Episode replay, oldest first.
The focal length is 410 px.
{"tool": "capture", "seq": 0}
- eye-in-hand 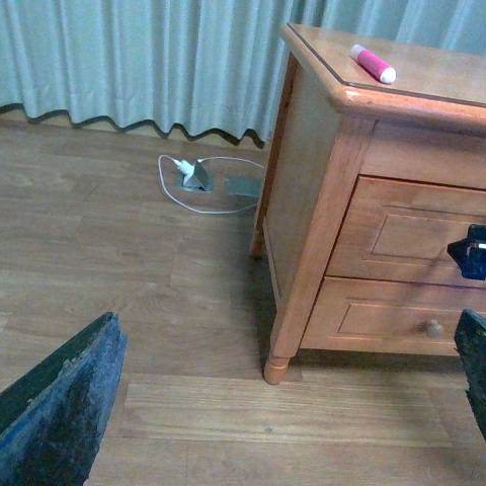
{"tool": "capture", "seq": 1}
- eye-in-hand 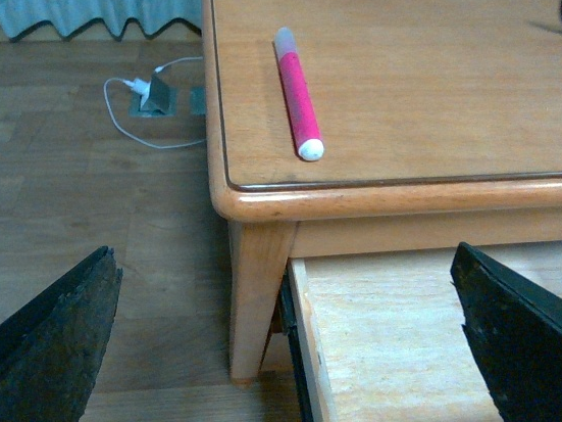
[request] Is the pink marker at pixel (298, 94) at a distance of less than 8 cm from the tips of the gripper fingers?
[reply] Nope.
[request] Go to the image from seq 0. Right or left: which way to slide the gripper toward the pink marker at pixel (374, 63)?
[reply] Right.
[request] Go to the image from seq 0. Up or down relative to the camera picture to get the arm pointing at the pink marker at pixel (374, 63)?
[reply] Up.
